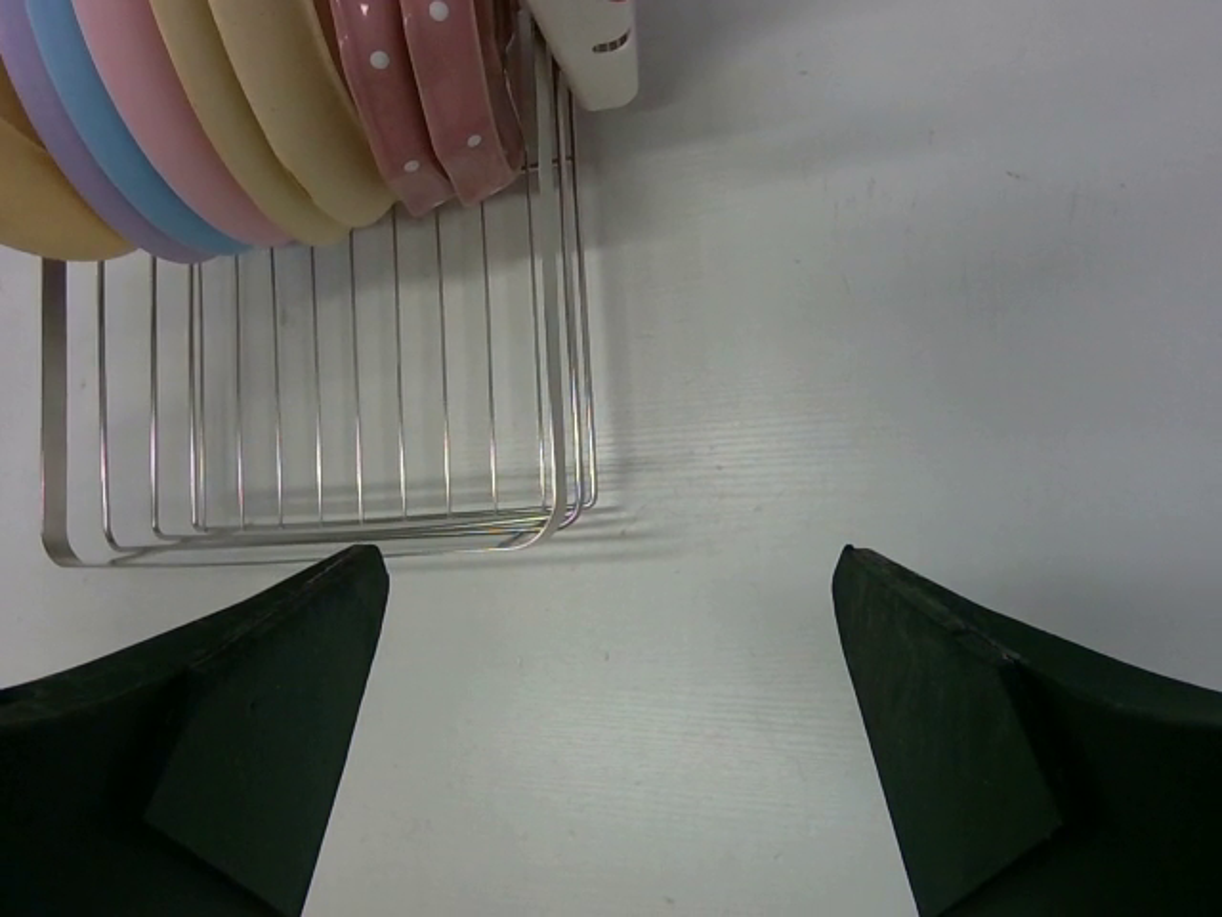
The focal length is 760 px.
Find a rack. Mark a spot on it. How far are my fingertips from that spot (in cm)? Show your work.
Where the fingertips would meet: at (604, 561), depth ≈ 14.9 cm
Rack: at (384, 386), depth ≈ 46.6 cm
Forward = object depth − fingertip depth = 46.6 − 14.9 = 31.7 cm
Right of the fingertips ≈ -13.6 cm
Down from the fingertips ≈ -6.3 cm
Straight-line distance = √(forward² + right² + down²) = √(31.7² + (-13.6)² + (-6.3)²) = 35.1 cm
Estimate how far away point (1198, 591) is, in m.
0.33
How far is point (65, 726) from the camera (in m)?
0.06
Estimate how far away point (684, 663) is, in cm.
39.9
